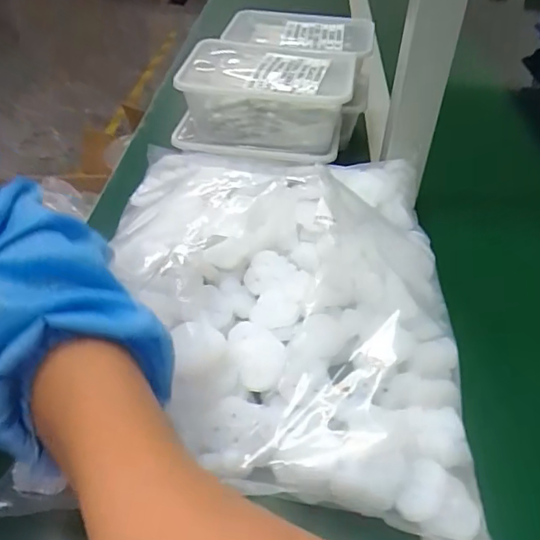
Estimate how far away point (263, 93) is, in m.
0.49
